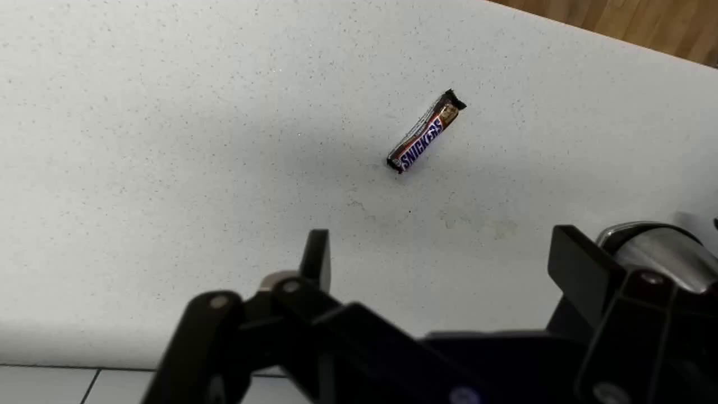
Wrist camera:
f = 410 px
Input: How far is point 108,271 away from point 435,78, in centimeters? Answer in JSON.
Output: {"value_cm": 51.2}
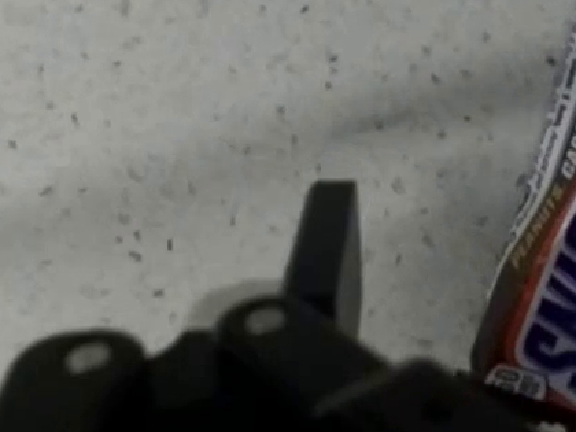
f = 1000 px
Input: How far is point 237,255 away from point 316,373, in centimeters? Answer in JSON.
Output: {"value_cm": 12.4}
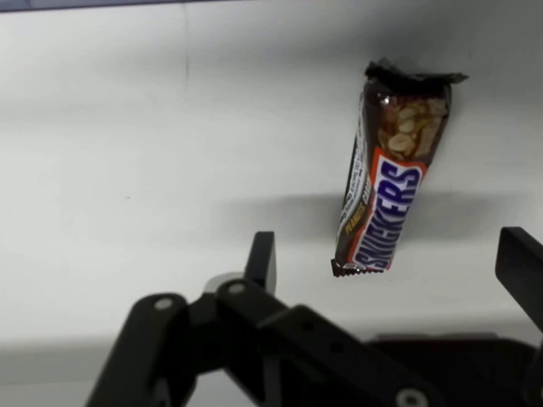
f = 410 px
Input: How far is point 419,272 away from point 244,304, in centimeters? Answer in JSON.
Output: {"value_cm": 17.2}
